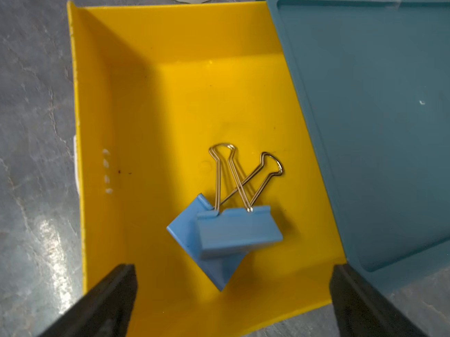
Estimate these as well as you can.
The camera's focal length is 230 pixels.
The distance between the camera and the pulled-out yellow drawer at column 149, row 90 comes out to 19.6 cm.
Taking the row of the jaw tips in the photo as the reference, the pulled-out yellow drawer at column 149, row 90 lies above it.
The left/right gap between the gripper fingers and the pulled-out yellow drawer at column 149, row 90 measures 7.1 cm to the left.
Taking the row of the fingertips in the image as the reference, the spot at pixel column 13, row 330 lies below it.
